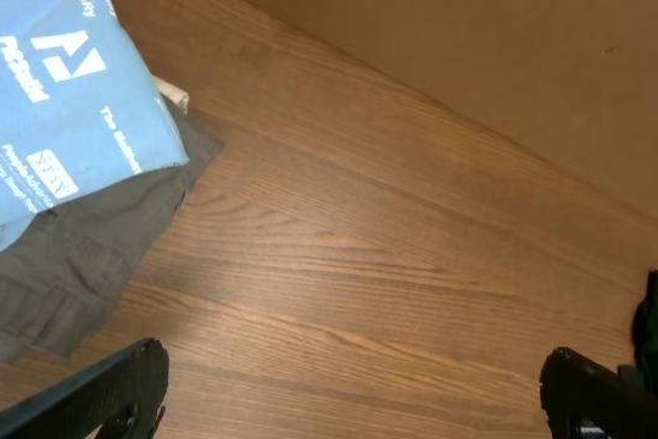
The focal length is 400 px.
Estimate depth: the grey garment at <45, 288>. No need to be exact.
~330 mm
The gripper needs to line up with the grey garment at <45, 288>; what side-to-side move does that take? No need to be exact.
left: 263 mm
